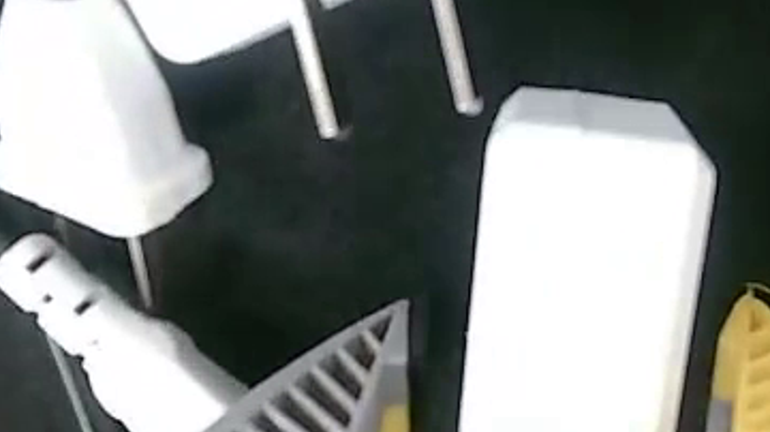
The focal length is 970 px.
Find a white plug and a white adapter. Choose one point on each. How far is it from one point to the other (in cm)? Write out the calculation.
White plug: at (152, 377), depth ≈ 10.8 cm
White adapter: at (599, 184), depth ≈ 8.9 cm
Gap in the image plane ≈ 5.2 cm
Depth gap = 10.8 − 8.9 = 1.9 cm
Straight-line distance = √(gap in the image plane² + depth gap²) = √(5.2² + 1.9²) = 5.5 cm
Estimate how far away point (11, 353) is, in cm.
12.4
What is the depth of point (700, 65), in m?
0.11
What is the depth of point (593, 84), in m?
0.11
